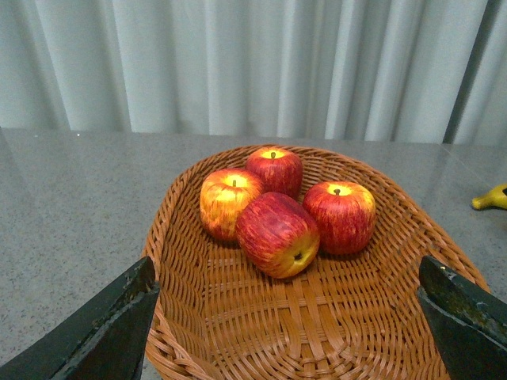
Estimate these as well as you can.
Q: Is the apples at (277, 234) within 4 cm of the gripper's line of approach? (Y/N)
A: N
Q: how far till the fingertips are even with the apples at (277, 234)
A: Around 4.9 in
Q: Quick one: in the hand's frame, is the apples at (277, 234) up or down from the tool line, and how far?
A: Down: 3.3 in
